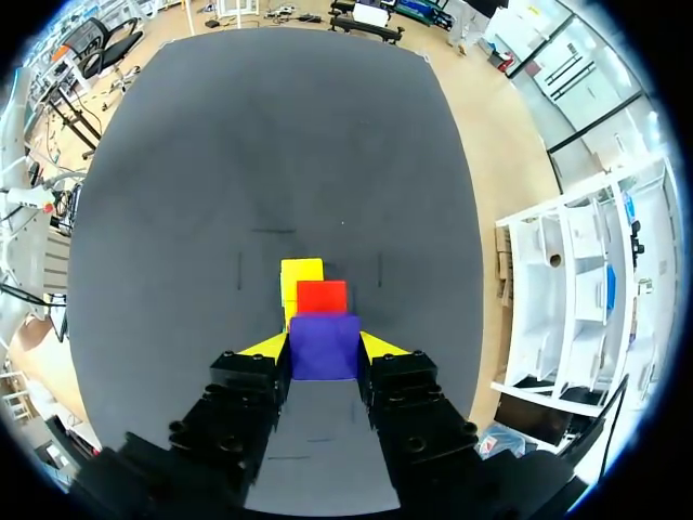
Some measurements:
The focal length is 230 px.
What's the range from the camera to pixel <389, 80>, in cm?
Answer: Close to 33.0 cm.
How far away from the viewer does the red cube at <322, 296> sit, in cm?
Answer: Around 13.3 cm.
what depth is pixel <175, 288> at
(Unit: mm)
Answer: Depth: 220 mm.
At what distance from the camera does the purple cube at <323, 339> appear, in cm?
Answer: I'd estimate 10.4 cm.
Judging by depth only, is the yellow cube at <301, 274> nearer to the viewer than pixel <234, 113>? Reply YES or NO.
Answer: YES.
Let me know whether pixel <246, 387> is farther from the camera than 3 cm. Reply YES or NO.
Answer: YES.
